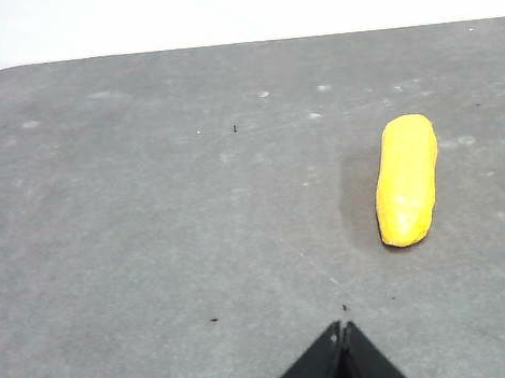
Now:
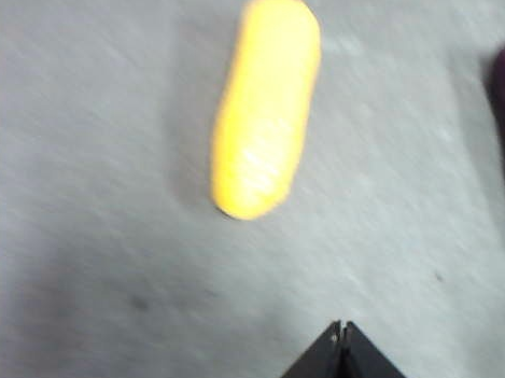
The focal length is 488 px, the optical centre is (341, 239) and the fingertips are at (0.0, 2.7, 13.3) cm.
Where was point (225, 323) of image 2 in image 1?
[408, 314]
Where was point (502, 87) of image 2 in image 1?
out of view
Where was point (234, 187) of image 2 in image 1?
[391, 221]
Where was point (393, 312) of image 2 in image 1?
out of view
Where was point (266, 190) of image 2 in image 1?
[414, 218]
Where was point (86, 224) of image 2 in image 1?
[303, 270]
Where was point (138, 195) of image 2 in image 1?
[332, 250]
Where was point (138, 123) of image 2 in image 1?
[325, 213]
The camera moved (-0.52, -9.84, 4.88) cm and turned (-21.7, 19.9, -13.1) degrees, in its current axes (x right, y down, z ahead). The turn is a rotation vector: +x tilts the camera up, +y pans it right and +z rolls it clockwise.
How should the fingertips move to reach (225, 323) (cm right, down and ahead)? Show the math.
Match in image 1: (408, 314)
Lens distortion: small
With the camera's turn undone = (408, 314) rotated by (21.7, -19.9, 13.1) degrees = (238, 120)
Disparity in y = 120 - 323 = -203 px
Pixels from centre = 120 - 239 = -119 px
Depth = (focal length * move down - pixels from centre * move ahead) / disparity = (488 * (-9.84) - (-119) * 4.88) / (-203) = (-4801.92 - (-580.72)) / (-203) = -4221.2 / (-203) = 20.8 cm
Right of the camera = (x - centre x) * depth / focal length = (225 - 341) * 20.8 / 488 = -4.9 cm
Down from the camera = (y - centre y) * depth / focal length = (323 - 239) * 20.8 / 488 = 3.6 cm
Offset = (right, down, depth) - fingertips = (-4.9, 3.6, 20.8) - (0.0, 2.7, 13.3) = (-4.9, 0.9, 7.5) cm
Between the fingers? no
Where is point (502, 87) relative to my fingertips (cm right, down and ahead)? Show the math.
Match in image 1: out of view, so can't triangulate
Estimated depth: about 33.9 cm
Right of the camera = (x - centre x) * depth / focal length = (502 - 341) * 33.9 / 488 = 11.2 cm
Down from the camera = (y - centre y) * depth / focal length = (87 - 239) * 33.9 / 488 = -10.6 cm
Offset = (right, down, depth) - fingertips = (11.2, -10.6, 33.9) - (0.0, 2.7, 13.3) = (11.2, -13.3, 20.6) cm
Between the fingers? no
